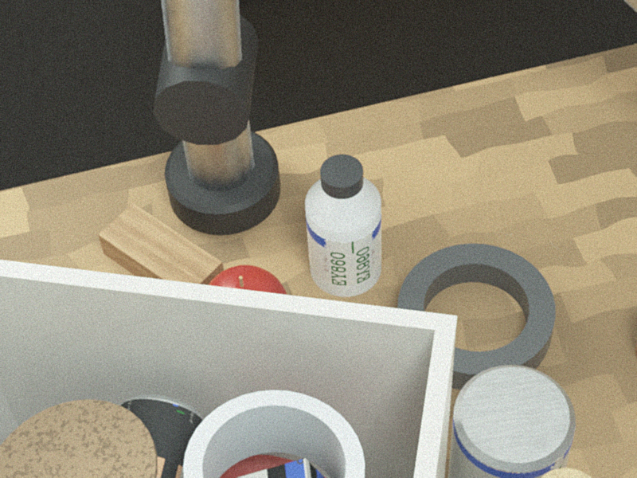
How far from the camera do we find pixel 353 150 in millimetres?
1079

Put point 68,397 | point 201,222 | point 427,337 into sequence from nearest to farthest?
point 427,337 < point 68,397 < point 201,222

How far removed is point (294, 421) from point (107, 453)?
0.364 ft

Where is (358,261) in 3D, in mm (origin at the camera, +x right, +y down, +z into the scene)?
(29, 16, 960)

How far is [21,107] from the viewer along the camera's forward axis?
2.142 meters

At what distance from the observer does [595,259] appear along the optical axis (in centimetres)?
100.5

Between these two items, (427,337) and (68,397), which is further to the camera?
(68,397)

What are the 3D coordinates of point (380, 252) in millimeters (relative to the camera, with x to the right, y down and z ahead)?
(46, 10, 981)

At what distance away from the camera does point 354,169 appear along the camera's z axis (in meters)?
0.917

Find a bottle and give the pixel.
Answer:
[344,228]

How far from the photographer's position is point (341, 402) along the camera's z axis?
0.796m

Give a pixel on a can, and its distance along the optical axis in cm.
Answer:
(510,425), 80.0 cm

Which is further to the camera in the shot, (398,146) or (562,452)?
(398,146)

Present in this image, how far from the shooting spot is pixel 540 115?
1.093m

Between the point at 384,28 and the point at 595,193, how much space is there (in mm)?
1220

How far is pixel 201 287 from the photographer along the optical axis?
736 millimetres

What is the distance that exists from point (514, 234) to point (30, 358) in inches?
15.53

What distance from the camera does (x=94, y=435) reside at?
2.507 ft

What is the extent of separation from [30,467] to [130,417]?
63 mm
